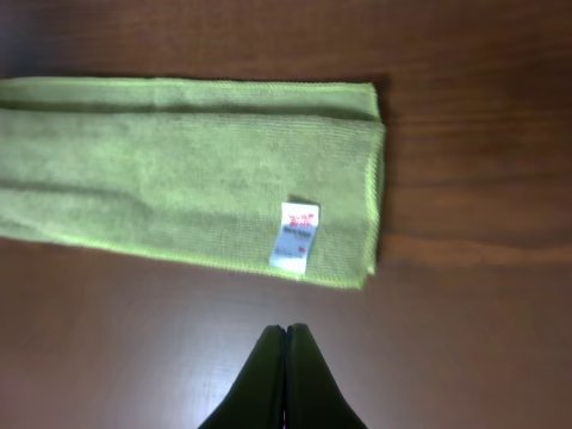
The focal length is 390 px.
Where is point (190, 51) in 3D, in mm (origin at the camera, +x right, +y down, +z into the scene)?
(-64, -109, 257)

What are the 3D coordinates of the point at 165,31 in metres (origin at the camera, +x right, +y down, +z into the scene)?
(-0.082, -0.125, 0.261)

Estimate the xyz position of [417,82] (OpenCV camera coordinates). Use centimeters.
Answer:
(7.7, -7.7, 22.5)

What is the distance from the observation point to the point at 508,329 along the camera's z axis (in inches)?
8.34

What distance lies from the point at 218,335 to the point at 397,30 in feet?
0.711

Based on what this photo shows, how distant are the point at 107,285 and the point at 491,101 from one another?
269 mm

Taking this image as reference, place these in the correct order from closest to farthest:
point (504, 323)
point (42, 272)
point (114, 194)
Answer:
point (504, 323) → point (114, 194) → point (42, 272)

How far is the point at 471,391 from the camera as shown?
21.5 cm

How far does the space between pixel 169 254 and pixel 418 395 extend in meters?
0.168

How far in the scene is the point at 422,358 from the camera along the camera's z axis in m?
0.221

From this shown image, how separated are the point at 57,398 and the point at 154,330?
3.69 inches

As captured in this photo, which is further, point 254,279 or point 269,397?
point 254,279

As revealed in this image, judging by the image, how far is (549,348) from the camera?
0.207 meters

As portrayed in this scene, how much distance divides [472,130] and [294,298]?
0.142 metres

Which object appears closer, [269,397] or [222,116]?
[269,397]

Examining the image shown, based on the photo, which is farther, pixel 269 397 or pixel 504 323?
pixel 504 323

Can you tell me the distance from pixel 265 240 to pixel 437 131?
4.64 inches

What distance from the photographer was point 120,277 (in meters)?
0.264

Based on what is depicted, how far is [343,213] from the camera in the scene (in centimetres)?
21.2

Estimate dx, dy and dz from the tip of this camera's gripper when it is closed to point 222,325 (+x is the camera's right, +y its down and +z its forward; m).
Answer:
(-0.040, 0.036, 0.151)

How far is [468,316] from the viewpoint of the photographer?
0.710 ft

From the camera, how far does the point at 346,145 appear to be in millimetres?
207

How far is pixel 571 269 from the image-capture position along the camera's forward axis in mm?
206

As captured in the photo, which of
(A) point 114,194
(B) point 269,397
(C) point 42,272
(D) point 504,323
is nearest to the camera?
(B) point 269,397

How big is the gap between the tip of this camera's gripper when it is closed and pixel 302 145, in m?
0.140

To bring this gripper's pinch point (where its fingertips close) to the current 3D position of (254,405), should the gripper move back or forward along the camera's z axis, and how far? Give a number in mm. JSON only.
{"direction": "back", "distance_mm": 35}

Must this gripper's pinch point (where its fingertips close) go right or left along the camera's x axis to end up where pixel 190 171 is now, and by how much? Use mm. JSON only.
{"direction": "left", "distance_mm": 57}
